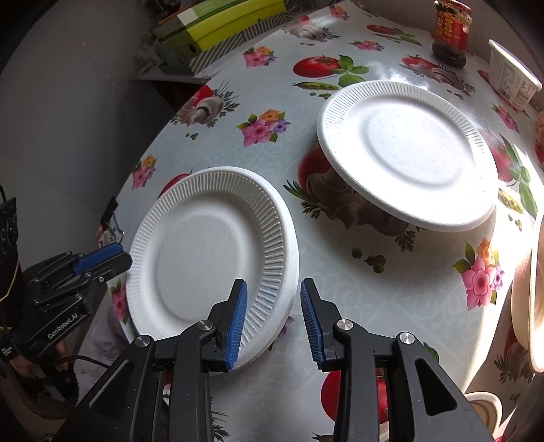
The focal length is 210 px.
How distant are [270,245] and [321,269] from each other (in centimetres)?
3.9

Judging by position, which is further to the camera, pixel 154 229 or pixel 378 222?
pixel 154 229

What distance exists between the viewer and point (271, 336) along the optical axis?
4.51 inches

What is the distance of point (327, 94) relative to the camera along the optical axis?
19.2 cm

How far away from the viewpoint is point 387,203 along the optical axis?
0.114 m

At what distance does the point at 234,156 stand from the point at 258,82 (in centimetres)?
13.5

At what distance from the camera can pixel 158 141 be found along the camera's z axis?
0.255 m

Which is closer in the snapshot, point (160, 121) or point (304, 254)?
point (304, 254)

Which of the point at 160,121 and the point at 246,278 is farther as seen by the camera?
the point at 160,121

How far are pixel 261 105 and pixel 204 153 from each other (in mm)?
89

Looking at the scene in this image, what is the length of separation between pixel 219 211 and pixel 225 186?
0.86 inches

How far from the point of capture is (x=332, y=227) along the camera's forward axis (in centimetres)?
14.7

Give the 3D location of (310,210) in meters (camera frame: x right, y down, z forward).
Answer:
(0.030, -0.016, 0.156)

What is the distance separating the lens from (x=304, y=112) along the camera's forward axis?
0.628ft

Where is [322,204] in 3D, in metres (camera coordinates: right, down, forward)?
(0.038, -0.020, 0.155)

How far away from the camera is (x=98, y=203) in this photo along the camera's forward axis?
84.2 cm

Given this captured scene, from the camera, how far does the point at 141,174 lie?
25.2 centimetres
